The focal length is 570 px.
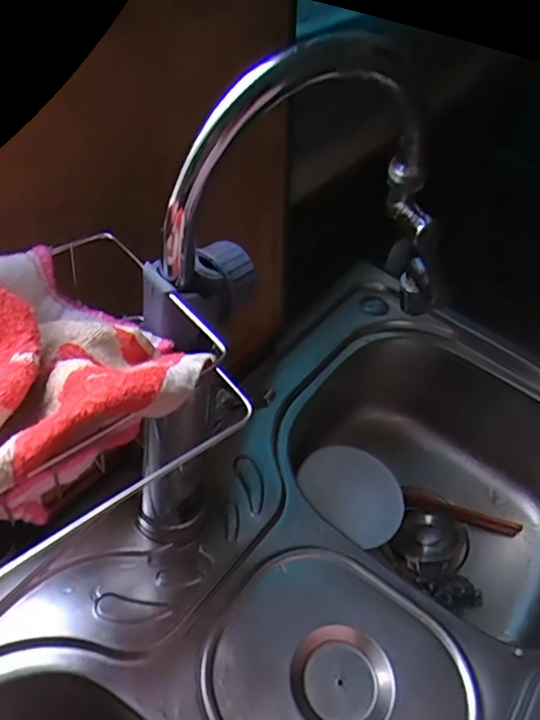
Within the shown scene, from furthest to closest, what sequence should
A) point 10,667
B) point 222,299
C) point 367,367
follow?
point 367,367 > point 10,667 > point 222,299

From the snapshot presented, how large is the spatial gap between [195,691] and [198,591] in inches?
2.62

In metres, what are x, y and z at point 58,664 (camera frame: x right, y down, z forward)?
(-0.148, 0.213, 0.397)

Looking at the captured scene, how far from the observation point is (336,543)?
48.4 cm

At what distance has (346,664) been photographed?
0.423 meters

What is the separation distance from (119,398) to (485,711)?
37.7 cm

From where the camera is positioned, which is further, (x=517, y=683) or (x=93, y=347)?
(x=517, y=683)

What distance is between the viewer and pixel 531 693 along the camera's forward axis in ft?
1.377

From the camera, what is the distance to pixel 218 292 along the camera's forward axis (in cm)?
30.3

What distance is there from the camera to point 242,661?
411 mm

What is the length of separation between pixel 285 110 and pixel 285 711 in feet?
1.398

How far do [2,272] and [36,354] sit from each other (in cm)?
5.9

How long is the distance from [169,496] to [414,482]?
383 millimetres

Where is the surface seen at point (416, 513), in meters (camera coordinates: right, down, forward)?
(0.172, 0.180, 0.665)

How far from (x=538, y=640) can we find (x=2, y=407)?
25.89 inches

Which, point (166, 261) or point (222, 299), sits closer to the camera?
point (166, 261)

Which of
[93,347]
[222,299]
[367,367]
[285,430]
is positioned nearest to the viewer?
[93,347]

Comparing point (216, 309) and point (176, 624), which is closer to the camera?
point (216, 309)

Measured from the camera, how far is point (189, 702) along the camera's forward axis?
1.286ft

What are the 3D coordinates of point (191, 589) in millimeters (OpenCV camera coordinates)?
(-60, 176, 436)

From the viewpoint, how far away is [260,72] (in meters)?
0.234

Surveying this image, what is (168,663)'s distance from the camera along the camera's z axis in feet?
1.331

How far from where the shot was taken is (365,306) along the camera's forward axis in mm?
673
